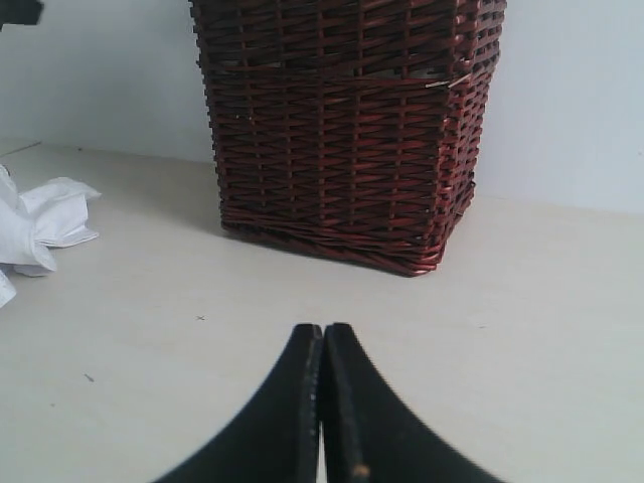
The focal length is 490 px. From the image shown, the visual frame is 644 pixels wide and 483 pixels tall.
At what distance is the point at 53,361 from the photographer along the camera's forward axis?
419 mm

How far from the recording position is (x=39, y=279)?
532 mm

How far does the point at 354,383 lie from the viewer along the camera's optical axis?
87mm

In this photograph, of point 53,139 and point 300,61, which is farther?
point 53,139

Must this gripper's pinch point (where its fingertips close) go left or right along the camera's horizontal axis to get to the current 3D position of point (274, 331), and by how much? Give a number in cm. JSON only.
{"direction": "left", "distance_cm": 4.1}

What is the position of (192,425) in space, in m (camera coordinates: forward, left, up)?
(0.357, 0.091, -0.145)

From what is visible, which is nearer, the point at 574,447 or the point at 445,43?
the point at 574,447

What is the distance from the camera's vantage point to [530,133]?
617mm

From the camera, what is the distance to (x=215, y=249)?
0.58m

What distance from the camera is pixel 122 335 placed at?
44.5cm

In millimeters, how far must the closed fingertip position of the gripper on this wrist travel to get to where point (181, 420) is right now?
284

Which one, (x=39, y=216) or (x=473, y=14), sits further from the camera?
(x=39, y=216)

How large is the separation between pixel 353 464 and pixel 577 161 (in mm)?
637

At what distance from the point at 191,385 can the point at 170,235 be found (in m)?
0.26

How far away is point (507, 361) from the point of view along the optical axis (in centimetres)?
40.6

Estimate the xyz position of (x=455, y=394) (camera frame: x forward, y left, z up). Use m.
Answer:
(0.376, -0.102, -0.130)

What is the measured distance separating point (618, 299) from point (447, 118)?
24.3 centimetres

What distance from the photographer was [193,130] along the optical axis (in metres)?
0.83

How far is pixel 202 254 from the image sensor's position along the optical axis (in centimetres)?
57.2

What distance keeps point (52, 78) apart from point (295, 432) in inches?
39.76

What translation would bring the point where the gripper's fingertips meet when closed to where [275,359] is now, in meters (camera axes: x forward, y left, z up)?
(0.293, 0.037, -0.082)

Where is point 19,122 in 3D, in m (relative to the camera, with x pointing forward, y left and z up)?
(1.004, 0.603, 0.201)

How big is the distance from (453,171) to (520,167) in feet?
0.74

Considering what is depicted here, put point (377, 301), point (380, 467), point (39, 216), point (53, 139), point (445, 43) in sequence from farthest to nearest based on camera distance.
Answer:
point (53, 139) > point (39, 216) > point (377, 301) > point (445, 43) > point (380, 467)

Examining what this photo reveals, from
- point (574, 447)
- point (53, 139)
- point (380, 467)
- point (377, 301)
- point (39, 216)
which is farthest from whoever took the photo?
point (53, 139)

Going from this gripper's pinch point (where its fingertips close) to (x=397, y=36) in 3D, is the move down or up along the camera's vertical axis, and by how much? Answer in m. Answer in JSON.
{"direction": "up", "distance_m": 0.185}

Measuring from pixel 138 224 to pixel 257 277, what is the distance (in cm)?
21.2
